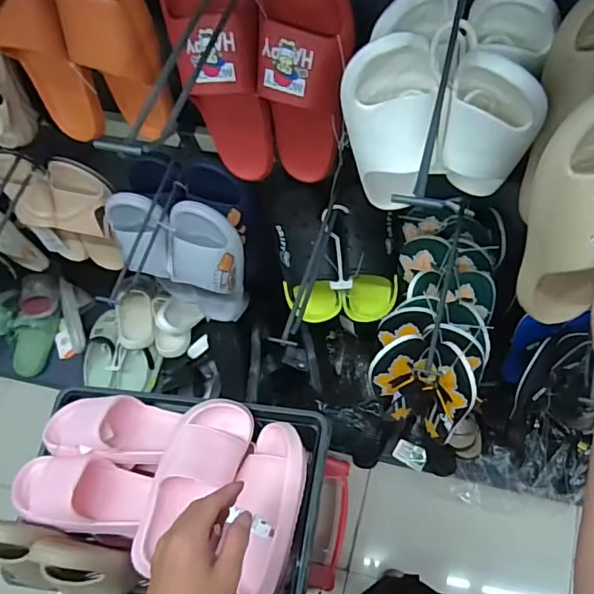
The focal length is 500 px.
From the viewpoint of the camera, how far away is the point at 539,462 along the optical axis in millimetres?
1174

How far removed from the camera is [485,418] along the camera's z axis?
4.229 ft

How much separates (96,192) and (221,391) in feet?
1.992

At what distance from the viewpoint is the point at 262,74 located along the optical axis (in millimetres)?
674

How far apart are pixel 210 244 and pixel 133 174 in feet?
0.697

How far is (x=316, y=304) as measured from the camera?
1.039 meters

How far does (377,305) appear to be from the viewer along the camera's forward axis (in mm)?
1025

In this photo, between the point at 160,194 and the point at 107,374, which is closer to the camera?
the point at 160,194

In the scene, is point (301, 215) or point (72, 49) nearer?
point (72, 49)

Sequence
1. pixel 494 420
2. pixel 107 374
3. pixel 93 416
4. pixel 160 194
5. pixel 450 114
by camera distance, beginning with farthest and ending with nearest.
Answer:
pixel 107 374 > pixel 494 420 > pixel 160 194 > pixel 93 416 > pixel 450 114

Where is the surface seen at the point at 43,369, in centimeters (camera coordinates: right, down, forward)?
(-80.4, 25.0, 175.7)

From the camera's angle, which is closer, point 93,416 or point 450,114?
point 450,114

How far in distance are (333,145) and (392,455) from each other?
0.907m

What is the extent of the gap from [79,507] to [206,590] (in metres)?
0.448

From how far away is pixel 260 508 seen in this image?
735 mm

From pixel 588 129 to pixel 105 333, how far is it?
5.015 feet

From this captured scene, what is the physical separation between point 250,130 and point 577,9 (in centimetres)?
42.9

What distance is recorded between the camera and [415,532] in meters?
2.421

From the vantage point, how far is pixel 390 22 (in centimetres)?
60.4

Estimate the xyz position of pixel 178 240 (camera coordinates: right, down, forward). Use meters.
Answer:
(-0.199, -0.090, 0.950)

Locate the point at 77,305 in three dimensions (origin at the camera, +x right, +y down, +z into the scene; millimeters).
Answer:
(-697, 43, 1780)

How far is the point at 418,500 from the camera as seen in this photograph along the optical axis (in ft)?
8.007

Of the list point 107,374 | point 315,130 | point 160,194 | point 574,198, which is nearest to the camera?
point 574,198
